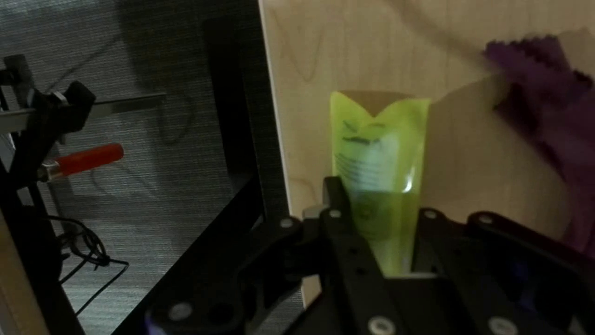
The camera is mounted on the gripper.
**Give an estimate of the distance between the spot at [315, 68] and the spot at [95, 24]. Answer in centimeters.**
110.5

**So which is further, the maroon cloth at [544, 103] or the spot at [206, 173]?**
spot at [206, 173]

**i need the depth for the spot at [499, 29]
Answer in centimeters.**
14.2

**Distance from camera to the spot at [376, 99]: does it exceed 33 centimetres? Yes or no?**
no

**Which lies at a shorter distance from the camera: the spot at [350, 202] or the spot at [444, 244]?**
spot at [444, 244]

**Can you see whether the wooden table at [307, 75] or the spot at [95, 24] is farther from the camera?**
spot at [95, 24]

